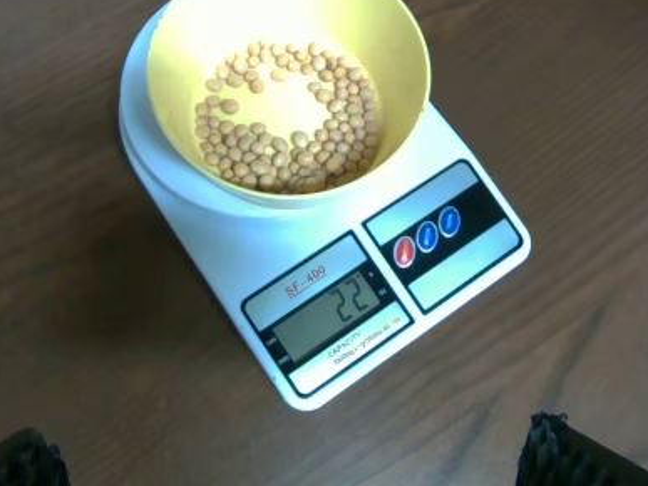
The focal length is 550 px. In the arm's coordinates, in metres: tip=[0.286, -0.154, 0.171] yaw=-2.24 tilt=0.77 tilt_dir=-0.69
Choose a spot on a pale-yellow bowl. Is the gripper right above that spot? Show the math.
Pale-yellow bowl: pixel (275, 64)
Where the gripper would land: (279, 447)
Offset right in the image ≈ -0.006 m
Offset up in the image ≈ 0.185 m
Image right, in the arm's axes = (cos(yaw), sin(yaw)) = (cos(-2.24), sin(-2.24)) = (-0.620, -0.784)
Image up, in the arm's axes = (-sin(yaw), cos(yaw)) = (0.784, -0.620)
Move = offset right * image right + offset up * image up = -0.006 * (-0.620, -0.784) + 0.185 * (0.784, -0.620) = (0.149, -0.110) m
Goal = tip + move = (0.286, -0.154) + (0.149, -0.110) = (0.435, -0.264) m
Length of the move = sqrt(0.149^2 + (-0.110)^2) = 0.185 m
Lined up (within 0.02 m)? 0.185 >= 0.02, so no
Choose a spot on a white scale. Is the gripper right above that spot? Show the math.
White scale: pixel (422, 248)
Where the gripper would land: (279, 447)
Offset right in the image ≈ 0.070 m
Offset up in the image ≈ 0.096 m
Image right, in the arm's axes = (cos(yaw), sin(yaw)) = (cos(-2.24), sin(-2.24)) = (-0.620, -0.784)
Image up, in the arm's axes = (-sin(yaw), cos(yaw)) = (0.784, -0.620)
Move = offset right * image right + offset up * image up = 0.070 * (-0.620, -0.784) + 0.096 * (0.784, -0.620) = (0.032, -0.114) m
Goal = tip + move = (0.286, -0.154) + (0.032, -0.114) = (0.318, -0.268) m
Length of the move = sqrt(0.032^2 + (-0.114)^2) = 0.118 m
Lined up (within 0.02 m)? 0.118 >= 0.02, so no
